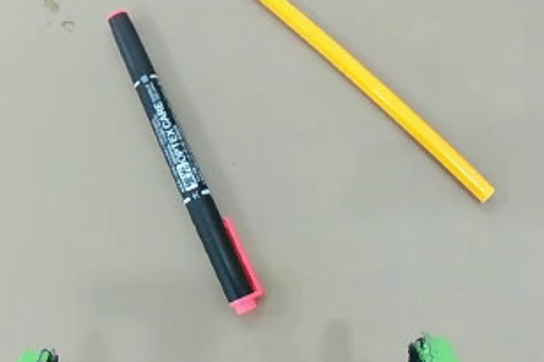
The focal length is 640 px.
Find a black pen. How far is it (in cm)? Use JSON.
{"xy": [179, 163], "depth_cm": 24.8}
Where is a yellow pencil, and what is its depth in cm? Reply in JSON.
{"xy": [325, 48], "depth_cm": 24.8}
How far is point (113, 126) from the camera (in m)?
0.263
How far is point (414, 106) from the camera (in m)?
0.246
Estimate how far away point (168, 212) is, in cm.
25.6
